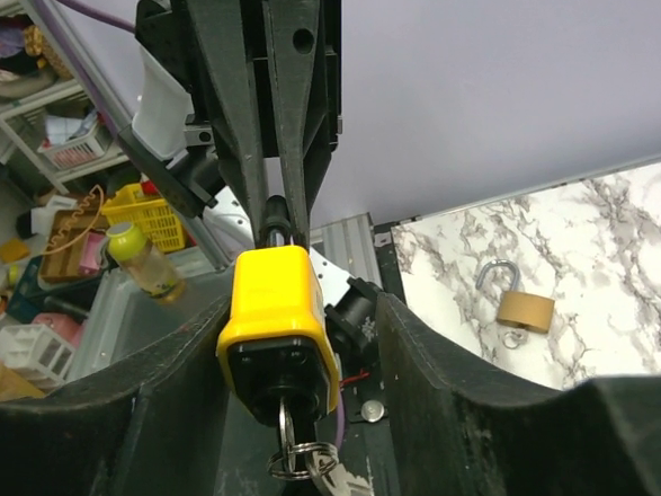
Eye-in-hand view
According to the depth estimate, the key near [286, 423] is 115 mm from the camera.
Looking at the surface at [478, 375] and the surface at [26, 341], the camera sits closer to the surface at [478, 375].
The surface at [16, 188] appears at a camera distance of 2444 mm.
